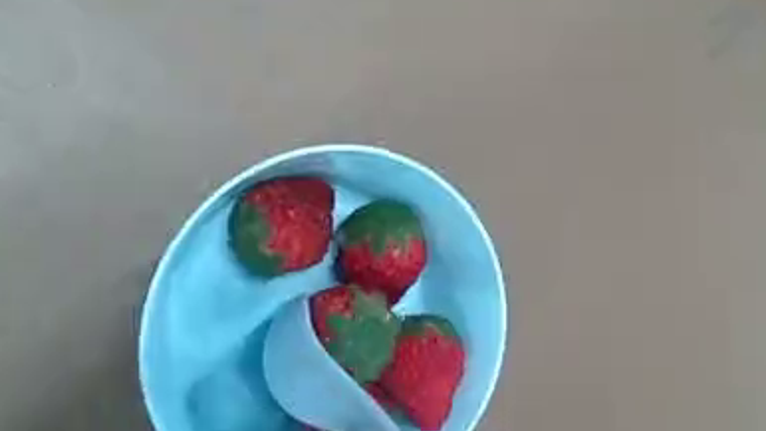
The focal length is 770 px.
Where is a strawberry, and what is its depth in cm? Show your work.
Position in the image: (356, 330)
Opposite edges: (321, 292), (387, 358)
Size in the image = sqrt((387 - 321)^2 + (358 - 292)^2) = 93 px
Physical size ≈ 3.1 cm
Depth = focal length * physical size / size in the image = 770 * 3.1 / 93 = 25.7 cm
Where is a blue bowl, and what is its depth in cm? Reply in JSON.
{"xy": [197, 340], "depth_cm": 25.2}
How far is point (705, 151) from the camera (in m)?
0.366
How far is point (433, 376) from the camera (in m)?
0.262
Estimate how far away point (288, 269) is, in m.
0.245
